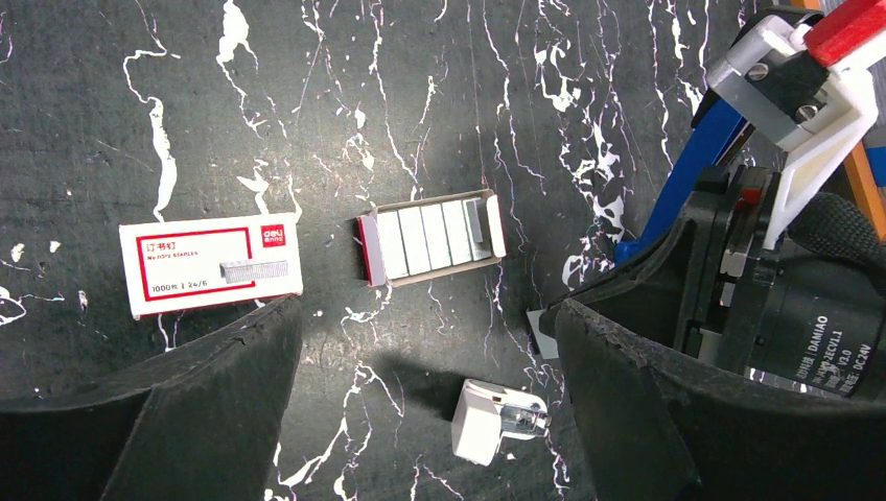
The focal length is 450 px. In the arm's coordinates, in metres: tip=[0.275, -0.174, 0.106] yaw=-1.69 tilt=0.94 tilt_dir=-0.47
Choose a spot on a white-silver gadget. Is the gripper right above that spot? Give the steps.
White-silver gadget: at (497, 421)
Spot straight below the gripper: (352, 286)
Gap right in the image ≈ 0.045 m
Gap up in the image ≈ -0.054 m
Image right, in the arm's axes = (cos(yaw), sin(yaw)) = (cos(-1.69), sin(-1.69)) = (-0.119, -0.993)
Image up, in the arm's axes = (-sin(yaw), cos(yaw)) = (0.993, -0.119)
Move = gap right × image right + gap up × image up = 0.045 × (-0.119, -0.993) + (-0.054) × (0.993, -0.119) = (-0.059, -0.038) m
Goal = tip + move = (0.275, -0.174) + (-0.059, -0.038) = (0.216, -0.212) m
Distance to move = √((-0.059)² + (-0.038)²) = 0.070 m
Lined up (within 0.02 m)? 0.070 ≥ 0.02, so no
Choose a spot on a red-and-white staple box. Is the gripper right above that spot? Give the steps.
Red-and-white staple box: at (209, 265)
Spot straight below the gripper: (352, 286)
Gap right in the image ≈ -0.067 m
Gap up in the image ≈ 0.012 m
Image right, in the arm's axes = (cos(yaw), sin(yaw)) = (cos(-1.69), sin(-1.69)) = (-0.119, -0.993)
Image up, in the arm's axes = (-sin(yaw), cos(yaw)) = (0.993, -0.119)
Move = gap right × image right + gap up × image up = -0.067 × (-0.119, -0.993) + 0.012 × (0.993, -0.119) = (0.020, 0.065) m
Goal = tip + move = (0.275, -0.174) + (0.020, 0.065) = (0.295, -0.109) m
Distance to move = √(0.020² + 0.065²) = 0.068 m
Lined up (within 0.02 m)? 0.068 ≥ 0.02, so no
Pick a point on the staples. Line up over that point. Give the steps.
Staples: at (434, 238)
Spot straight below the gripper: (352, 286)
Gap right in the image ≈ 0.042 m
Gap up in the image ≈ 0.025 m
Image right, in the arm's axes = (cos(yaw), sin(yaw)) = (cos(-1.69), sin(-1.69)) = (-0.119, -0.993)
Image up, in the arm's axes = (-sin(yaw), cos(yaw)) = (0.993, -0.119)
Move = gap right × image right + gap up × image up = 0.042 × (-0.119, -0.993) + 0.025 × (0.993, -0.119) = (0.020, -0.045) m
Goal = tip + move = (0.275, -0.174) + (0.020, -0.045) = (0.295, -0.219) m
Distance to move = √(0.020² + (-0.045)²) = 0.049 m
Lined up before moving (within 0.02 m)? 0.049 ≥ 0.02, so no
